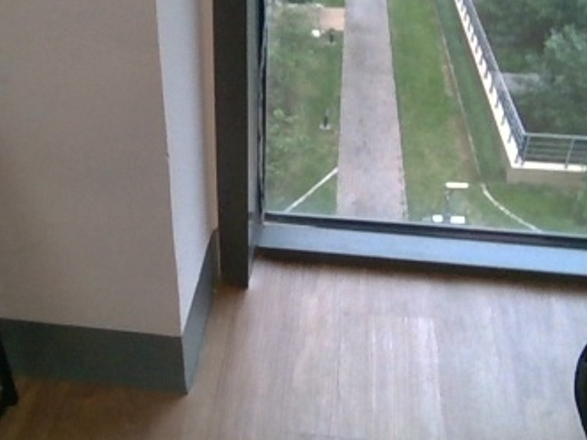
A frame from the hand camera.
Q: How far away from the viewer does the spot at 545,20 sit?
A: 103.8 cm
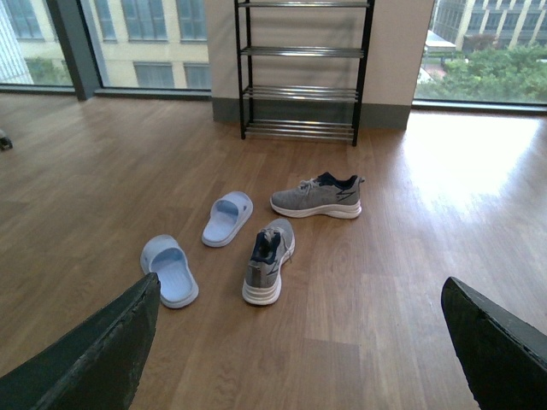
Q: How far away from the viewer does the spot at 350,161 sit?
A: 132.9 cm
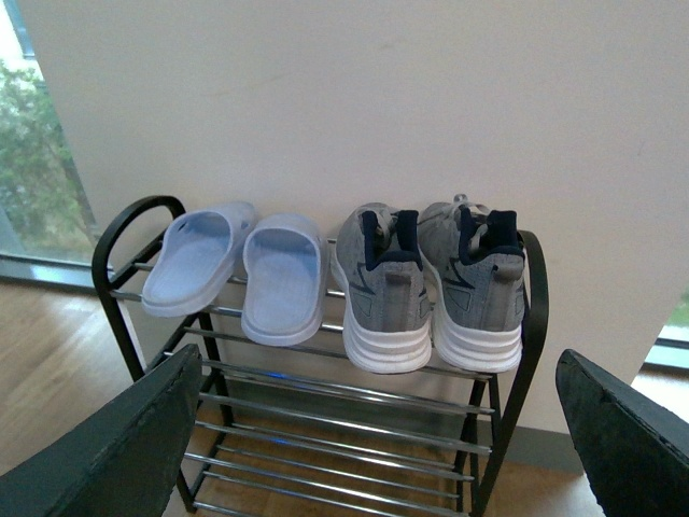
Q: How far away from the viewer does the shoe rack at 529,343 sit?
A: 34.7 cm
